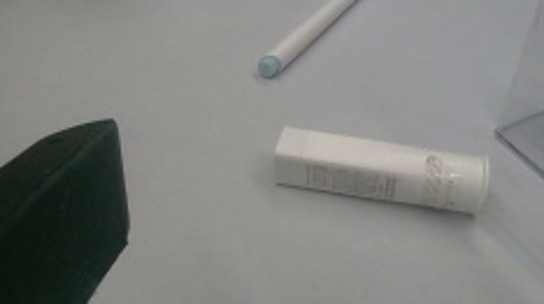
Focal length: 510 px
Estimate the actual length of the short white tube at (333,163). Measure in centimeters.
8.7 cm.
Ignore everything else; how wide is the short white tube at (333,163)? Measure in centimeters.
2.3 cm.
Using depth, how far is the short white tube at (333,163) from the white marker at (319,22)? Measure in centimeters.
13.8 cm.
